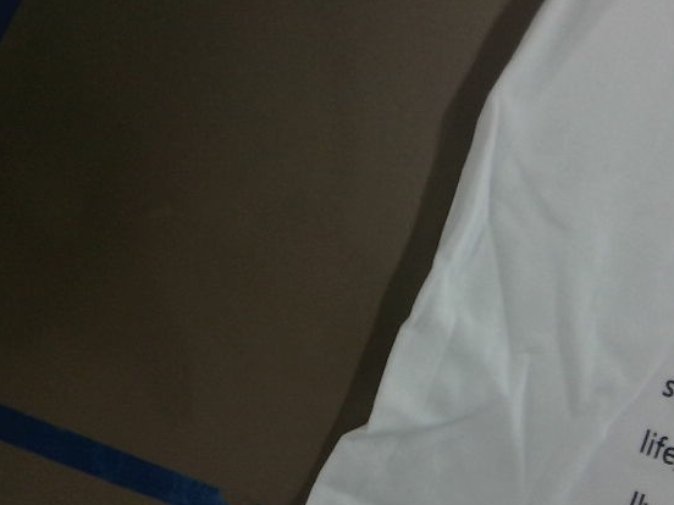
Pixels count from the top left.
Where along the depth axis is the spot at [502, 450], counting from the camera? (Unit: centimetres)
19.8 cm
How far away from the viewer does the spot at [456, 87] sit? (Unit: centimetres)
19.1 cm
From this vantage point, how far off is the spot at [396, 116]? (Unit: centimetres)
18.8 cm
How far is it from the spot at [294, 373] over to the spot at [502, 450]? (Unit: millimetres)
78 mm
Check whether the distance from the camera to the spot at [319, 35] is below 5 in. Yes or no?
no
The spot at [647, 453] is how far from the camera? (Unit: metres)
0.207 m
